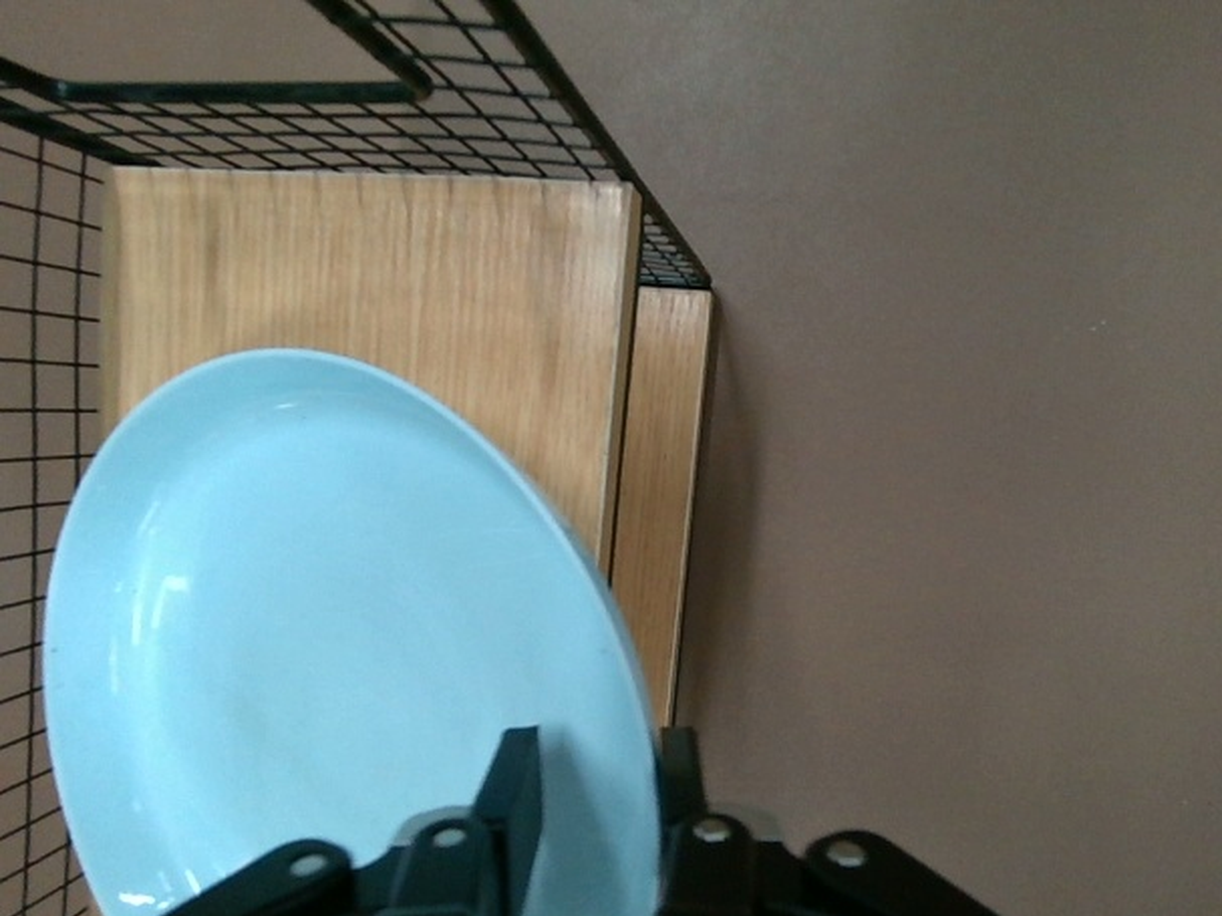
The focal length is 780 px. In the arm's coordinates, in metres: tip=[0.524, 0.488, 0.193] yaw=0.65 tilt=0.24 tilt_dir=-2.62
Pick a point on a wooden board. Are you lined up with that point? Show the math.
Wooden board: at (385, 264)
Spot straight below the gripper: (598, 769)
Error right in the image ≈ -0.062 m
Error up in the image ≈ 0.113 m
Image right, in the arm's axes = (cos(yaw), sin(yaw)) = (cos(0.65), sin(0.65)) = (0.796, 0.605)
Image up, in the arm's axes = (-sin(yaw), cos(yaw)) = (-0.605, 0.796)
Move = error right × image right + error up × image up = -0.062 × (0.796, 0.605) + 0.113 × (-0.605, 0.796) = (-0.118, 0.052) m
Target = tip + move = (0.524, 0.488) + (-0.118, 0.052) = (0.406, 0.540) m
Length of the move = √((-0.118)² + 0.052²) = 0.129 m
Lined up (within 0.02 m)? 0.129 ≥ 0.02, so no
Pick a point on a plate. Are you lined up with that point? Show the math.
Plate: at (323, 625)
Spot straight below the gripper: (598, 769)
Error right in the image ≈ -0.070 m
Error up in the image ≈ 0.025 m
Image right, in the arm's axes = (cos(yaw), sin(yaw)) = (cos(0.65), sin(0.65)) = (0.796, 0.605)
Image up, in the arm's axes = (-sin(yaw), cos(yaw)) = (-0.605, 0.796)
Move = error right × image right + error up × image up = -0.070 × (0.796, 0.605) + 0.025 × (-0.605, 0.796) = (-0.071, -0.022) m
Target = tip + move = (0.524, 0.488) + (-0.071, -0.022) = (0.453, 0.466) m
Length of the move = √((-0.071)² + (-0.022)²) = 0.074 m
Lined up (within 0.02 m)? 0.074 ≥ 0.02, so no
